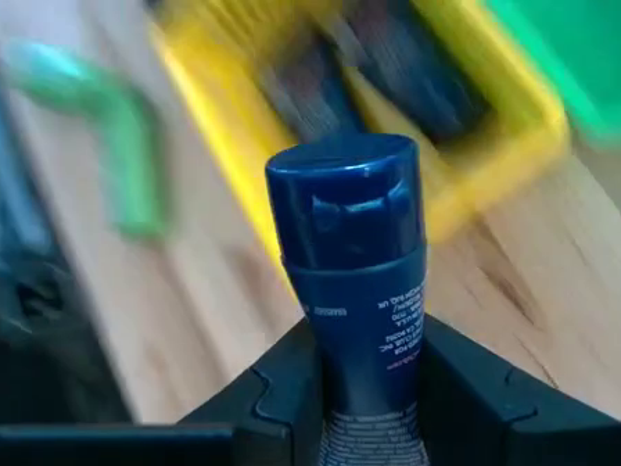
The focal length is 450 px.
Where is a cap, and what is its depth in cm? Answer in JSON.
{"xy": [343, 179], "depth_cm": 6.6}
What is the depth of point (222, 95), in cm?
21.9
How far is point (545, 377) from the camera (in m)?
0.187
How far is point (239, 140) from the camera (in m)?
0.209
